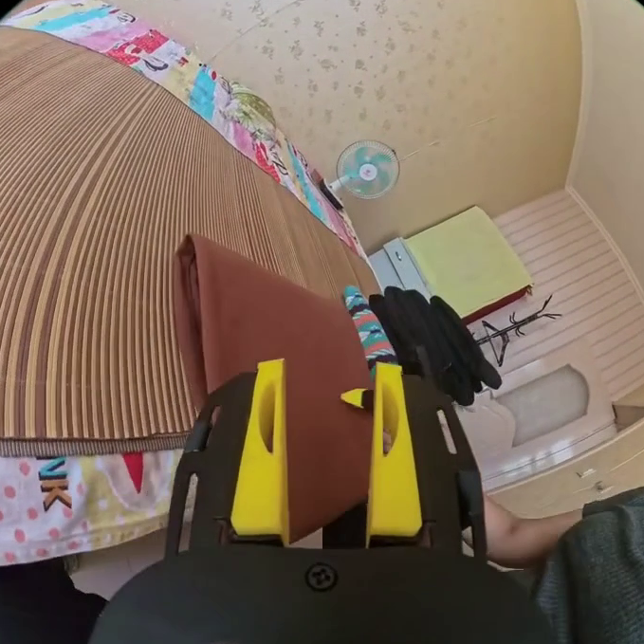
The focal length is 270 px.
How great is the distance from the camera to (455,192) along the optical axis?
201.3 centimetres

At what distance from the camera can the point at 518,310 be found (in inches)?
78.50

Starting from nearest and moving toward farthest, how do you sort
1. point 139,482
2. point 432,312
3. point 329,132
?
point 139,482, point 432,312, point 329,132

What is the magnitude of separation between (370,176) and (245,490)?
5.435ft

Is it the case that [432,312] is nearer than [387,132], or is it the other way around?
[432,312]

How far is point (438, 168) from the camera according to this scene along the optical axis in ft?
5.874

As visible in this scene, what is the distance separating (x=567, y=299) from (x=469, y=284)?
3.314 feet

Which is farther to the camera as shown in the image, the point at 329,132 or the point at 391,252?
the point at 391,252

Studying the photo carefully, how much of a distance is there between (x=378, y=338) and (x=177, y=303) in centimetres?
56.1

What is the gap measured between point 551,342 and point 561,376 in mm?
313

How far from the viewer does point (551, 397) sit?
1.739m

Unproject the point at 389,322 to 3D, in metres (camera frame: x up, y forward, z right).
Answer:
(0.000, 0.742, 0.190)

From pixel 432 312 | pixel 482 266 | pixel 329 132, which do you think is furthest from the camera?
pixel 482 266

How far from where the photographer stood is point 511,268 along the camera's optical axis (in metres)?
1.901

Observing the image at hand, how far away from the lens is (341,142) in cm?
151.8

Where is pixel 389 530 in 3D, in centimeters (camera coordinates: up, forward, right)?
(-5.2, 5.2, 1.7)

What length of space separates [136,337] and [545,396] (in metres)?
2.701

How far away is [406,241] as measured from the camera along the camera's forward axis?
236.8cm

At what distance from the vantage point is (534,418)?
1776 mm

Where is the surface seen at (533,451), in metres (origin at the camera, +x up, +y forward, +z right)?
(-1.072, 1.709, 1.885)

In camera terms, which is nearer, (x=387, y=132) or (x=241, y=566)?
(x=241, y=566)

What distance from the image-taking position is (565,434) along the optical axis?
159.6cm

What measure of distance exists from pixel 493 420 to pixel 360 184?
2.142m
